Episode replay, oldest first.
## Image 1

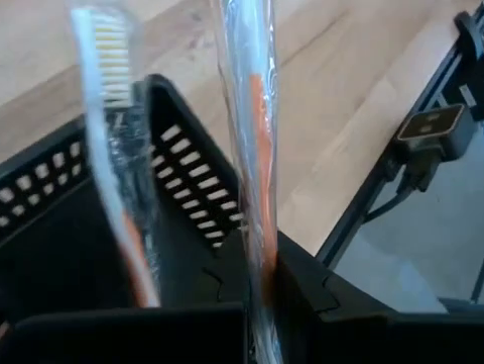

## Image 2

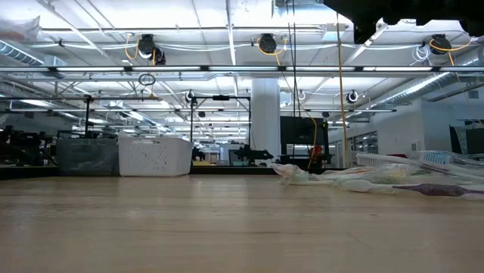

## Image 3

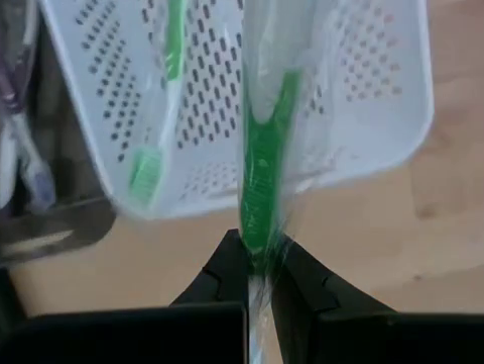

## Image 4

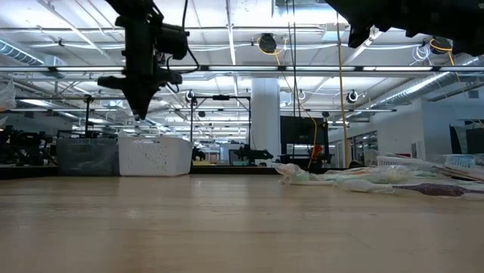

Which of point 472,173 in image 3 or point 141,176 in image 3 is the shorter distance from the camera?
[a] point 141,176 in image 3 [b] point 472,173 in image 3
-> a
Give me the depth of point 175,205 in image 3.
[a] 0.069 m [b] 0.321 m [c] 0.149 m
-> c
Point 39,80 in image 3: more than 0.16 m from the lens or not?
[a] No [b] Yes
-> b
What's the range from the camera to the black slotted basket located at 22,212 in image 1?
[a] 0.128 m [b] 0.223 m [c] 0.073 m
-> a
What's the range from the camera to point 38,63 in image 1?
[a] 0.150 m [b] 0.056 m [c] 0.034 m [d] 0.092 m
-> a
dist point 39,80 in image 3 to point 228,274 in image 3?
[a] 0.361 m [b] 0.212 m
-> b
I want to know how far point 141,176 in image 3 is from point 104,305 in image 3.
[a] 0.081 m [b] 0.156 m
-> b
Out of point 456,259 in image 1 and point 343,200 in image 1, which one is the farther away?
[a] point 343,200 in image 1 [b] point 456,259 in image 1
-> b
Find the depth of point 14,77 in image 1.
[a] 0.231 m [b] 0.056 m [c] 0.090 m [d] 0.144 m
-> d
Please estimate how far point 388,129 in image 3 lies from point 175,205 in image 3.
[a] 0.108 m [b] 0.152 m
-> a
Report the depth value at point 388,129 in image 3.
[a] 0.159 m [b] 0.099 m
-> a
